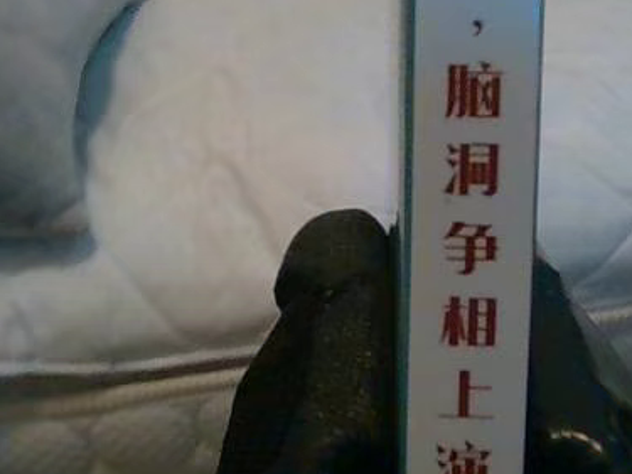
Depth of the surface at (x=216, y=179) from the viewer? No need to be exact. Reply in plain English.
I'd say 447 millimetres.

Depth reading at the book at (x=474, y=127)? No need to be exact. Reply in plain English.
I'd say 58 millimetres.

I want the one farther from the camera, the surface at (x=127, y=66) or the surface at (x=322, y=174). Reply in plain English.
Farther: the surface at (x=127, y=66)

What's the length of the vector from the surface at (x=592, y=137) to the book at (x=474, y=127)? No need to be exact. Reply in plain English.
Around 418 millimetres.

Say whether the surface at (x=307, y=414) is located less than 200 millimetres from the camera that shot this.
yes

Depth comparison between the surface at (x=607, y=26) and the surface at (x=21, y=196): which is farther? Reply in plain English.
I think the surface at (x=607, y=26).

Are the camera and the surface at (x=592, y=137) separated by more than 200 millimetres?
yes

